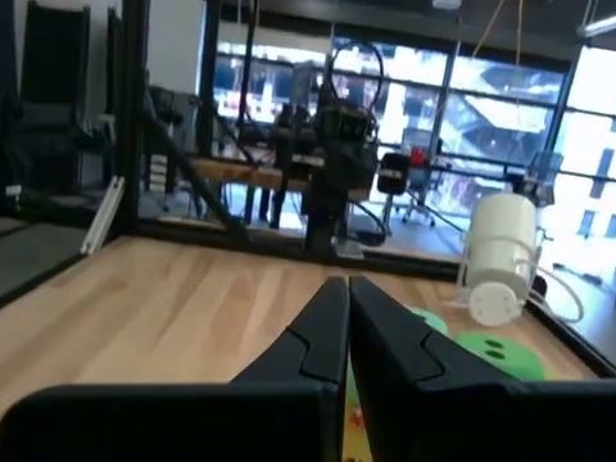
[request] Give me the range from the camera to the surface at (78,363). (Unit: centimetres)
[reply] Around 40.5 cm.
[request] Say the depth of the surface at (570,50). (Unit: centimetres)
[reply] Around 387.8 cm.
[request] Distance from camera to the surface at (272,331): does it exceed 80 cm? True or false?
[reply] False.
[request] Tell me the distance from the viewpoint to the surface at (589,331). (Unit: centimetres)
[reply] Around 274.5 cm.
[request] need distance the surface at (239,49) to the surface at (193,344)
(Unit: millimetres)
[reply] Around 3712 mm.
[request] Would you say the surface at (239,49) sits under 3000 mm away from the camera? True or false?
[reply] False.
